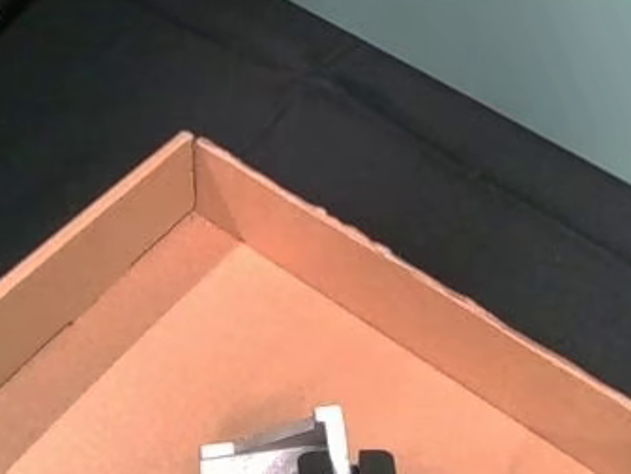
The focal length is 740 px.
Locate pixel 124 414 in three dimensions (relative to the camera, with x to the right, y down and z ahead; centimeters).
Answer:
(-6.1, 5.7, 23.5)

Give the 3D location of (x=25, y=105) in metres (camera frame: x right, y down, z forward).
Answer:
(-0.124, -0.056, 0.310)

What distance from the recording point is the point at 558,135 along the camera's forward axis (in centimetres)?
67.4

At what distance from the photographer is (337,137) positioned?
323 mm

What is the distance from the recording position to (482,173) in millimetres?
321

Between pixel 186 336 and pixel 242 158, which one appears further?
pixel 242 158

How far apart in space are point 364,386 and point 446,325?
36 mm

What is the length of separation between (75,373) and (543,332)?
6.64 inches

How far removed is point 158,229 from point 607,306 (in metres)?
0.175

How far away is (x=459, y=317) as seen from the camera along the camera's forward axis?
0.237 metres

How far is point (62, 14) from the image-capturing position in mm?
348

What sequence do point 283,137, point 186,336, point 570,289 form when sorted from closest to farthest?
point 186,336, point 570,289, point 283,137

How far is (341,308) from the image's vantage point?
270mm

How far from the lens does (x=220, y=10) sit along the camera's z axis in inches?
14.29

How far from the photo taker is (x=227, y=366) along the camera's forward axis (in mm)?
250

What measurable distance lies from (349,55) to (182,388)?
0.613 ft

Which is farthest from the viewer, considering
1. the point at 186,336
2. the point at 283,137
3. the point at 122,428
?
the point at 283,137

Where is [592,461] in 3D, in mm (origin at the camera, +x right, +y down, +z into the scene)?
(90, 73, 244)

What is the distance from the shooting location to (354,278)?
25.5 cm

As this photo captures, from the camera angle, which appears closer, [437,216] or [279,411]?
[279,411]

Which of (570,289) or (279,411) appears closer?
(279,411)

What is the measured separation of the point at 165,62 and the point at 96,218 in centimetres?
12.8

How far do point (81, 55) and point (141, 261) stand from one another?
0.120 meters
